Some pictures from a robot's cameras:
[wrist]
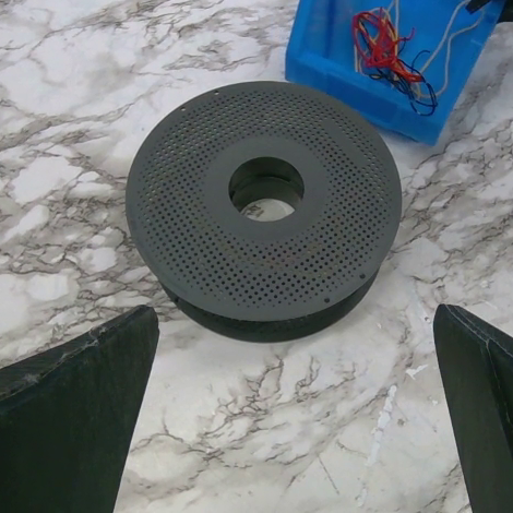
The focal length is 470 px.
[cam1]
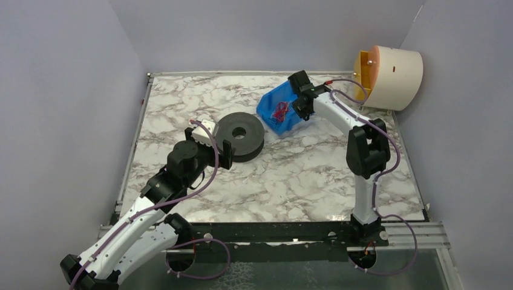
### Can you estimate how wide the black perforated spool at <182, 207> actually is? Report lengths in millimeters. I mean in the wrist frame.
approx. 195 millimeters

